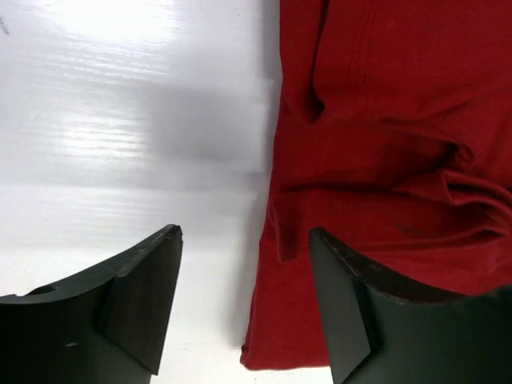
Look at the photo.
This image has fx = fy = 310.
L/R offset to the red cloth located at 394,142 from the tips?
Around 7.8 cm to the right.

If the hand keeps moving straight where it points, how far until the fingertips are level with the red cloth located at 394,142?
Still 4.4 cm.

